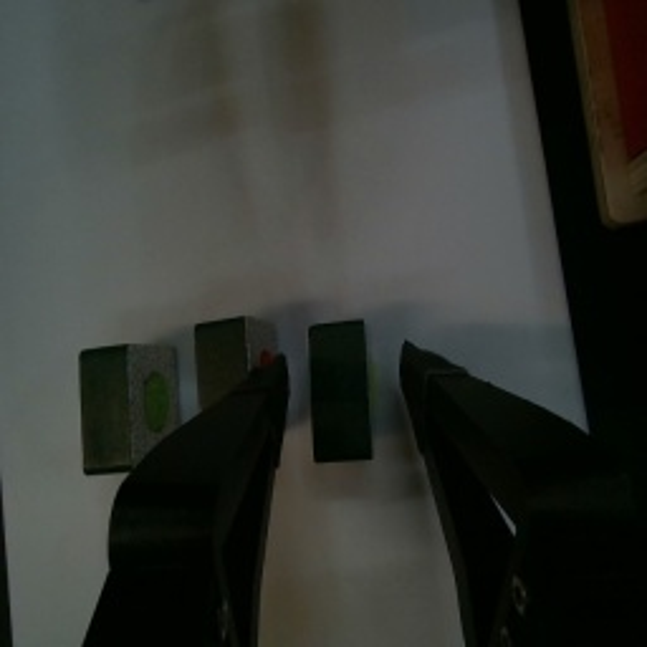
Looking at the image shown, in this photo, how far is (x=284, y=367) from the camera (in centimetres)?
14.0

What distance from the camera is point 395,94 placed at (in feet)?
0.579

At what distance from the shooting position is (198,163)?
0.189 meters

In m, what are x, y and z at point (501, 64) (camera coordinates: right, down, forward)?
(0.077, -0.085, 0.170)

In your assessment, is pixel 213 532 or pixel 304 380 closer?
pixel 213 532

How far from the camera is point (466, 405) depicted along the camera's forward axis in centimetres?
9.7

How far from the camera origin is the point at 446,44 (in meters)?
0.174

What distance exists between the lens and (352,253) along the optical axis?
6.90 inches

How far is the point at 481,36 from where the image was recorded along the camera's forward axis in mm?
172

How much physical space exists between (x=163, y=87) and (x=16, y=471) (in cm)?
16.1

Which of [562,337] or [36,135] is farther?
[36,135]

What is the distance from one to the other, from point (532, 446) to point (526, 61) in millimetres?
144

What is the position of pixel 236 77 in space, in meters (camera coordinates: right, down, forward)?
(-0.043, -0.089, 0.189)

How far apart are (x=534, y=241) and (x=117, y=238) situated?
192mm

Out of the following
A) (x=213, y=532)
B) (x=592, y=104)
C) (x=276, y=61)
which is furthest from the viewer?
(x=276, y=61)

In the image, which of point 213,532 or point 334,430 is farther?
point 334,430

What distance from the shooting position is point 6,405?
198 millimetres

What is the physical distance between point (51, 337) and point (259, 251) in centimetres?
11.2

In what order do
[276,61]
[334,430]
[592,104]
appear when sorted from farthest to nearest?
[276,61] > [592,104] > [334,430]

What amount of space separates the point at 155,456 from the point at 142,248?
13.0cm

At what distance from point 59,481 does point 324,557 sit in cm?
13.2

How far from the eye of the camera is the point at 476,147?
0.557ft

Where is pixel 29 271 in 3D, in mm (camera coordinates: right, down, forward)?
(-152, -20, 200)
